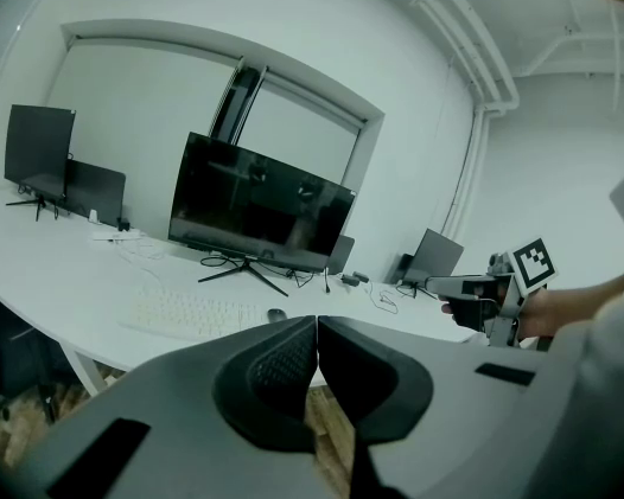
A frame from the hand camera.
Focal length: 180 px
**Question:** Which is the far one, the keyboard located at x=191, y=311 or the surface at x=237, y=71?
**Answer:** the surface at x=237, y=71

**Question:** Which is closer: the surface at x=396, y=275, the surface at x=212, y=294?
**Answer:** the surface at x=212, y=294

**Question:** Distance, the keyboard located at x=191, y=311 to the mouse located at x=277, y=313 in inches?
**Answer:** roughly 9.6 inches

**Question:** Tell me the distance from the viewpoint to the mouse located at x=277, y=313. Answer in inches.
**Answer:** roughly 21.5 inches

